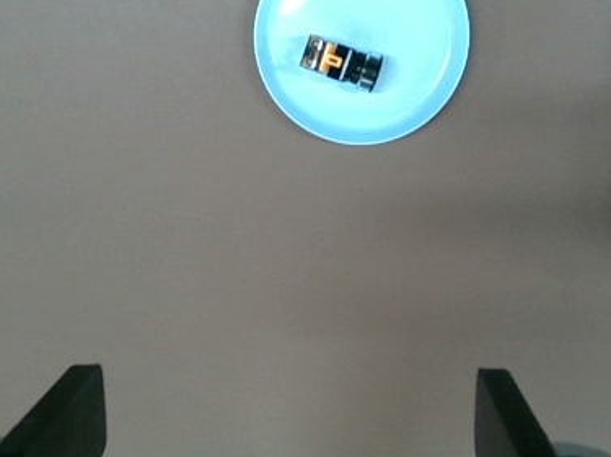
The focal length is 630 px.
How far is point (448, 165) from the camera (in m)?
0.58
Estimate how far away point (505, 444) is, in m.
0.12
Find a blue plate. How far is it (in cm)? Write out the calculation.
Location: (364, 36)
Edges: (253, 36), (470, 36)
Span in the image = 470 − 253 = 217 px
Actual span ≈ 18.8 cm
Depth = focal length × actual span / span in the image = 630 × 18.8 / 217 = 54.6 cm
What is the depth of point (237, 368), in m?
0.64
